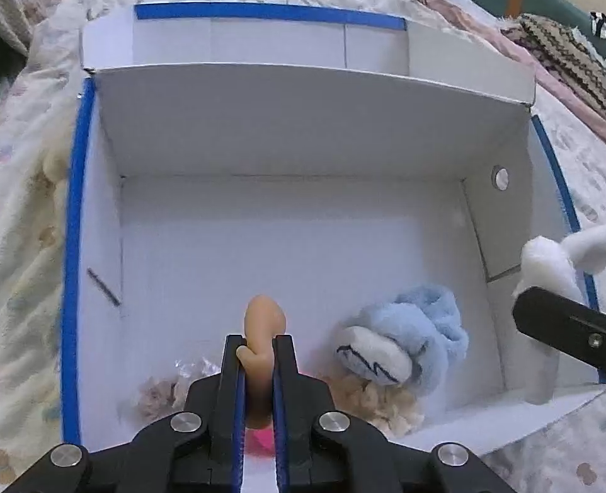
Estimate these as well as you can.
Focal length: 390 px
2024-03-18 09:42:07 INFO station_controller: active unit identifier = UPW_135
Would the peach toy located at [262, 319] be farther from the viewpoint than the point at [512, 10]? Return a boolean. false
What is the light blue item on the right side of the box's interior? A bundle of soft, fuzzy material
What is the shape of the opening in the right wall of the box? The opening in the right wall is round.
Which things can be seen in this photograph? A white box, black gripper jaws, a peach object, soft blue and white items, and patterned fabric
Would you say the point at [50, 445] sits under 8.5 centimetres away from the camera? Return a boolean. false
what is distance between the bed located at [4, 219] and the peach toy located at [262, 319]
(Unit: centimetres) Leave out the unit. 29.8
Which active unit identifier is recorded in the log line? The recorded active unit identifier is UPW_135.
